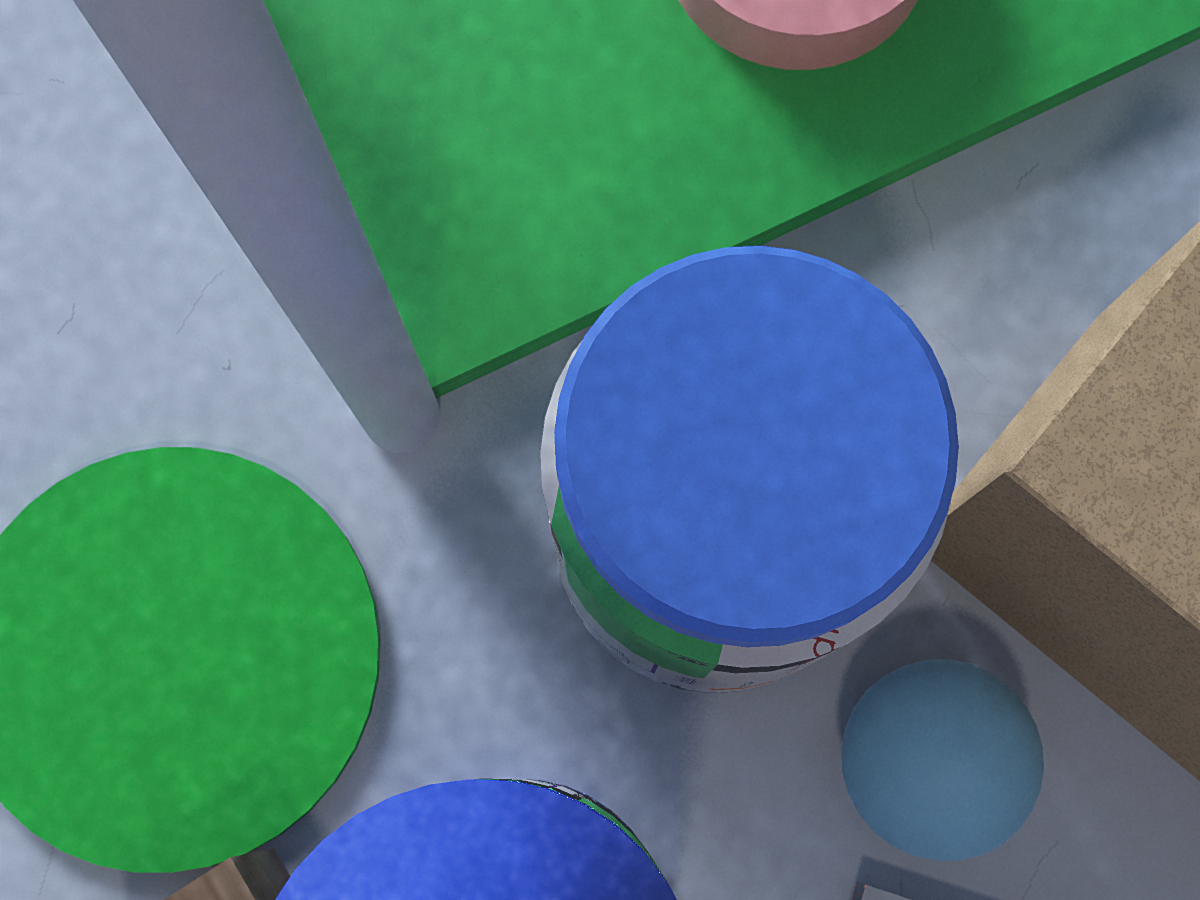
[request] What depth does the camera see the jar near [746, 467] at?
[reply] roughly 27.5 cm
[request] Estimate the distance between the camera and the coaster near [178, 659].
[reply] roughly 37.7 cm
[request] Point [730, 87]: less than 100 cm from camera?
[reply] yes
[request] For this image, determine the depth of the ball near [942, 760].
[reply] roughly 33.5 cm
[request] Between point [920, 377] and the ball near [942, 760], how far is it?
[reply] roughly 9.6 cm
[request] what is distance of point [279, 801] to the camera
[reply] roughly 37.1 cm
